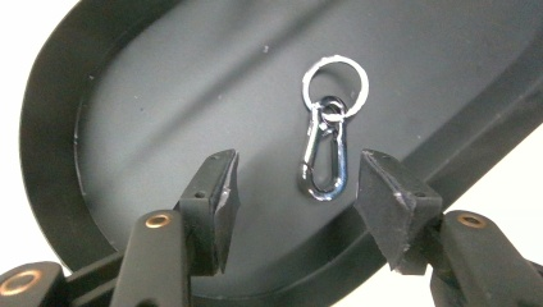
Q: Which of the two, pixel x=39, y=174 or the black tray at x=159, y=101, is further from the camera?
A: The black tray at x=159, y=101, by depth.
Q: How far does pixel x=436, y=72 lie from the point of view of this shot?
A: 0.144 meters from the camera.
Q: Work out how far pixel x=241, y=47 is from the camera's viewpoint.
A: I'd estimate 0.139 meters.
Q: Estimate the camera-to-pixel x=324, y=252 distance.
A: Maybe 0.132 meters.
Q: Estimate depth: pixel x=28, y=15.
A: 0.137 meters or so.
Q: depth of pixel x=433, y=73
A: Pixel x=433, y=73 sits about 0.144 meters away.
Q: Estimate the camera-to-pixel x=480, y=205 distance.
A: Pixel x=480, y=205 sits about 0.141 meters away.
